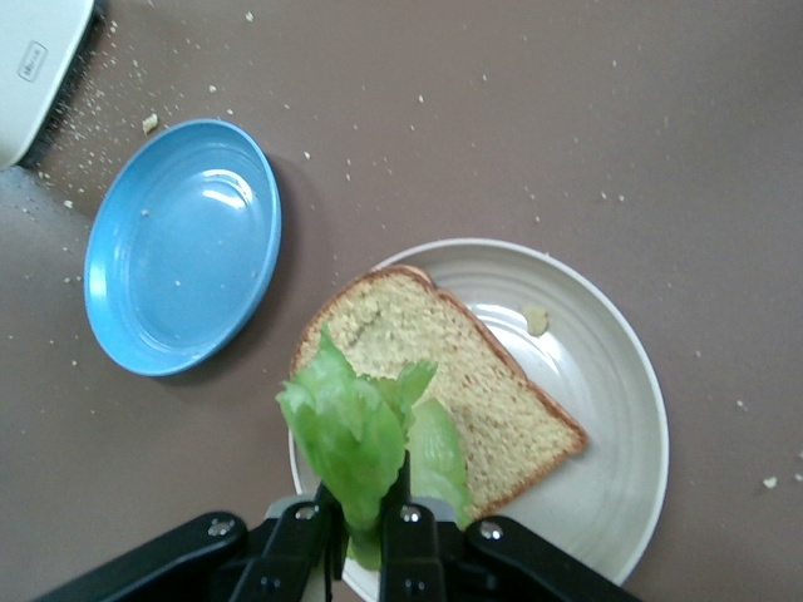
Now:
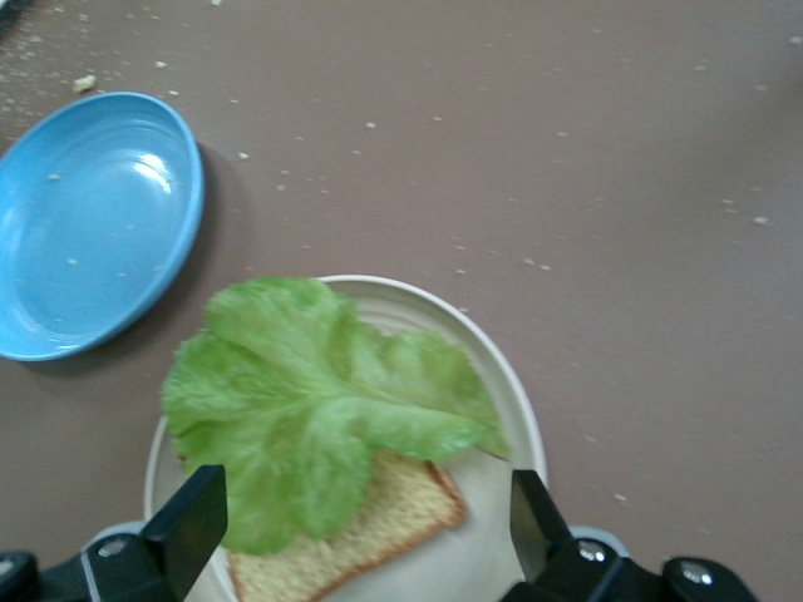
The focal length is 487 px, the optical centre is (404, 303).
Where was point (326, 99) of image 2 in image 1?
[373, 84]
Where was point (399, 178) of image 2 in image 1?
[459, 143]
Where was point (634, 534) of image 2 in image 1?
[761, 436]
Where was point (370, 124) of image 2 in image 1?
[420, 98]
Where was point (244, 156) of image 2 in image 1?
[308, 155]
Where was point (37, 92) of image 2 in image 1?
[112, 140]
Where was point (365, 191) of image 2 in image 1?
[429, 162]
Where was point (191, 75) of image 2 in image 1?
[242, 92]
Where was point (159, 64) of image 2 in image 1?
[212, 88]
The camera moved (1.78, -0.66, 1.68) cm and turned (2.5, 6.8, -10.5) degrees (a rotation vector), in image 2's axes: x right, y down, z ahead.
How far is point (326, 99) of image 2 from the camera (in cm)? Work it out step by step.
Same point in image 1: (373, 84)
Lens distortion: small
Corrected for the turn = (373, 84) rotated by (-2.5, -6.8, 10.5) degrees = (354, 100)
Shift in x = 354 - 326 = 28 px
Pixels from centre = 354 - 404 = -50 px
Depth = (focal length * move right - pixels from centre * move ahead) / shift = (487 * 1.78 - (-50) * 1.68) / 28 = (866.86 - (-84)) / 28 = 950.86 / 28 = 34.0 cm
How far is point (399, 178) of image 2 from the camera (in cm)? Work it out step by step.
Same point in image 1: (459, 143)
Lens distortion: small
Corrected for the turn = (459, 143) rotated by (-2.5, -6.8, 10.5) degrees = (427, 175)
Shift in x = 427 - 399 = 28 px
Pixels from centre = 427 - 404 = 23 px
Depth = (focal length * move right - pixels from centre * move ahead) / shift = (487 * 1.78 - 23 * 1.68) / 28 = (866.86 - 38.64) / 28 = 828.22 / 28 = 29.6 cm
